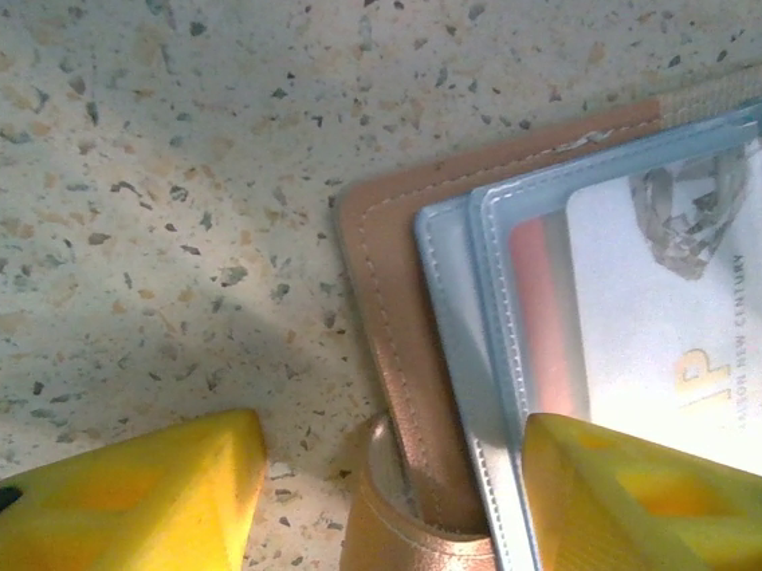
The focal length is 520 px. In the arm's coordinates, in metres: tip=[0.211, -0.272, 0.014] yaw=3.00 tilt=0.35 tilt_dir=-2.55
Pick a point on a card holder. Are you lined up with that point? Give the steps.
Card holder: at (391, 330)
Where the gripper would land: (387, 434)
Error right in the picture ≈ 0.001 m
Error up in the picture ≈ 0.020 m
Picture right, in the arm's axes = (cos(yaw), sin(yaw)) = (cos(3.00), sin(3.00)) = (-0.990, 0.141)
Picture up, in the arm's axes = (-sin(yaw), cos(yaw)) = (-0.141, -0.990)
Move = error right × picture right + error up × picture up = 0.001 × (-0.990, 0.141) + 0.020 × (-0.141, -0.990) = (-0.004, -0.020) m
Goal = tip + move = (0.211, -0.272) + (-0.004, -0.020) = (0.207, -0.292) m
Length of the move = √((-0.004)² + (-0.020)²) = 0.02040 m
Lined up (within 0.02 m)? 0.02040 ≥ 0.02, so no
